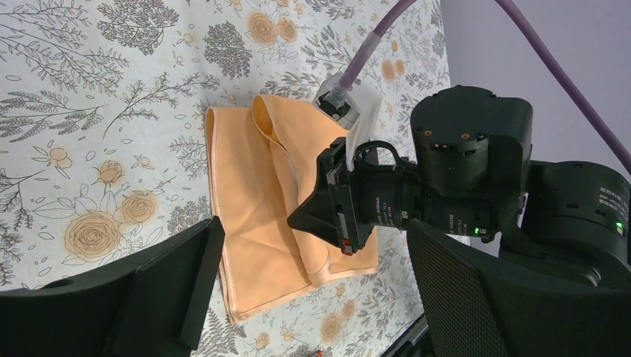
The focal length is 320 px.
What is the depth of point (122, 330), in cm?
7.4
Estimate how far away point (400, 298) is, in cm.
58.1
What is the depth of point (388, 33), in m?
0.572
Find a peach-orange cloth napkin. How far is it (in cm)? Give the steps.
Location: (268, 139)
Endpoints: (257, 97), (307, 292)
Span in the image = sqrt((307 - 257)^2 + (292 - 97)^2) = 201 px
True span ≈ 25.8 cm
Distance from the camera = focal length * true span / span in the image = 320 * 25.8 / 201 = 41.1 cm
